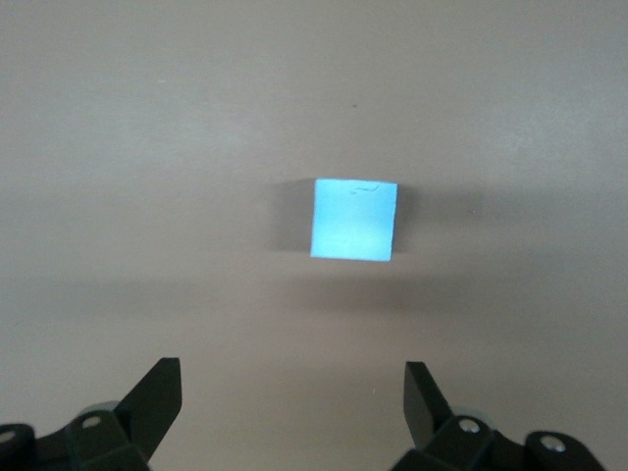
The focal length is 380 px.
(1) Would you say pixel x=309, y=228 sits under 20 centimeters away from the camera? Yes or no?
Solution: No.
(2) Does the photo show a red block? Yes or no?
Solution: No.
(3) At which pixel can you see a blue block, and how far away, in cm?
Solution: x=355, y=218, 29 centimeters
